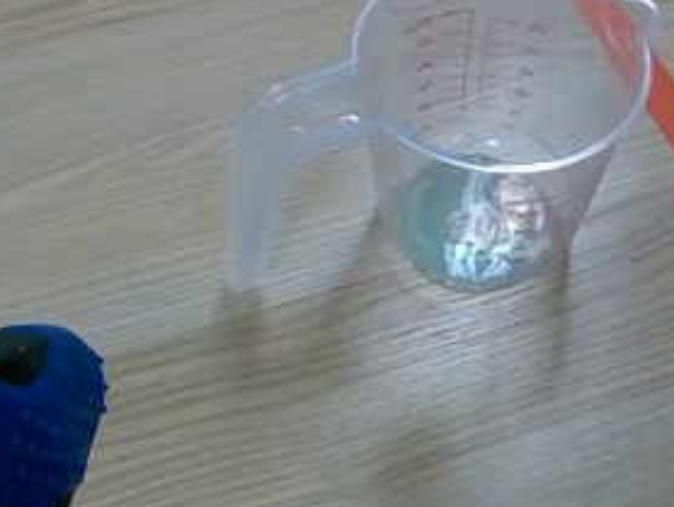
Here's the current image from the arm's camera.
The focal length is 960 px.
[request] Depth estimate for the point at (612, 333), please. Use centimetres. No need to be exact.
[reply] 34 centimetres.
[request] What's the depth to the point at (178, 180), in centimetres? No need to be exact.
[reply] 38 centimetres.
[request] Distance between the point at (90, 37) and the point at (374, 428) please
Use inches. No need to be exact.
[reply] 8 inches.
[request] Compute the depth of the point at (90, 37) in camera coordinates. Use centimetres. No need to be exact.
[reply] 42 centimetres.
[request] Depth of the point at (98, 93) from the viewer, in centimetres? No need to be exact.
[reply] 40 centimetres.
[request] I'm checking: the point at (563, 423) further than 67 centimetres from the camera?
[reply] No.
